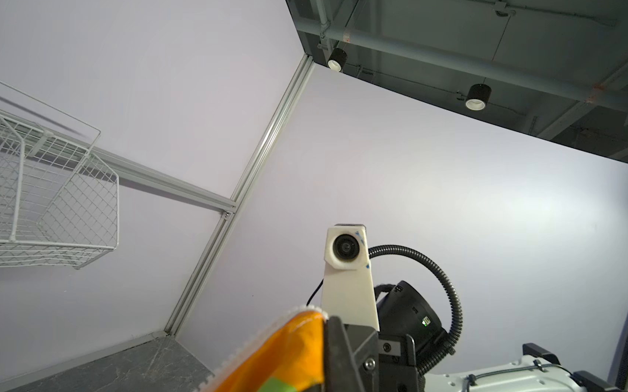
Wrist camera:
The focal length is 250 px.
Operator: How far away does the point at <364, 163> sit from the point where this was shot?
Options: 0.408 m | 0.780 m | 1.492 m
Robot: 0.780 m
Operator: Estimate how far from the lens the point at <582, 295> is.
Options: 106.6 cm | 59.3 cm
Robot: 59.3 cm
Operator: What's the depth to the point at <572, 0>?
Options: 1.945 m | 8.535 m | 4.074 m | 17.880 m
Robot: 1.945 m
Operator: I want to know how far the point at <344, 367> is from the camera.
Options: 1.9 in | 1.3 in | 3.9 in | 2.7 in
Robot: 2.7 in
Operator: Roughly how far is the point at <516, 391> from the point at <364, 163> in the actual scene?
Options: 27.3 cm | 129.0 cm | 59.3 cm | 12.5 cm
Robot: 59.3 cm
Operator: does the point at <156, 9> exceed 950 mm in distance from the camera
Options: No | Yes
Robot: No
